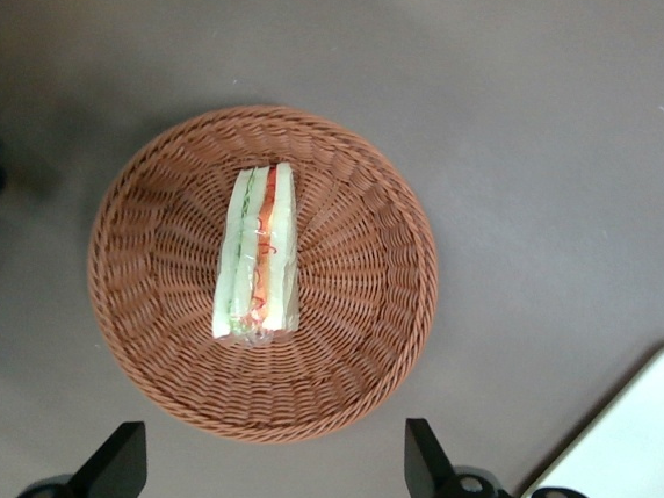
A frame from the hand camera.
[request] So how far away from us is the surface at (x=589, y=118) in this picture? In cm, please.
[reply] 40.2cm
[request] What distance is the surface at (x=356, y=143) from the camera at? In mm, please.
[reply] 353mm
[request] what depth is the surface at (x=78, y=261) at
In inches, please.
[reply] 17.1in
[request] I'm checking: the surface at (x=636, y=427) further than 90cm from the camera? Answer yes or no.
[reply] No
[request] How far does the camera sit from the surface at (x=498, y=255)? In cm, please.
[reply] 42.9cm
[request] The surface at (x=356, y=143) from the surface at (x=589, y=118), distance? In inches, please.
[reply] 8.7in
